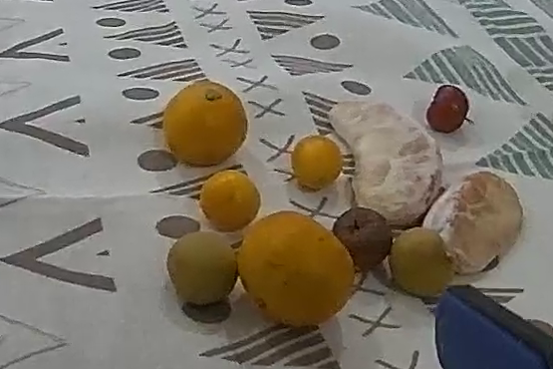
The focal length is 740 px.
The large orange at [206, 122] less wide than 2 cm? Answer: No
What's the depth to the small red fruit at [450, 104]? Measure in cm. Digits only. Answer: 37.9
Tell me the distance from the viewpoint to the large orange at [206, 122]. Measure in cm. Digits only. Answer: 33.1
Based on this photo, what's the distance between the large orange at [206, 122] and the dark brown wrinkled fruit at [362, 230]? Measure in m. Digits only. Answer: 0.087
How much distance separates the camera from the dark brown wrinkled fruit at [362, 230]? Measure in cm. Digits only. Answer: 28.6
